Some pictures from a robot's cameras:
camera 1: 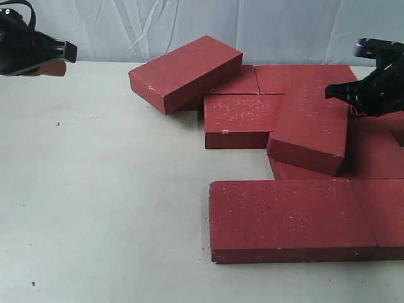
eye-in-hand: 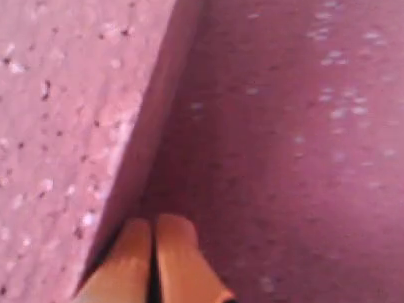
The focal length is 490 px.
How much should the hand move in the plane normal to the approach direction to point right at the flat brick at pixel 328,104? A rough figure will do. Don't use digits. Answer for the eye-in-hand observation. five centimetres to the right, three centimetres up
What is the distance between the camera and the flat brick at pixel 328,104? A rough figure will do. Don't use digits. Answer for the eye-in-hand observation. fourteen centimetres
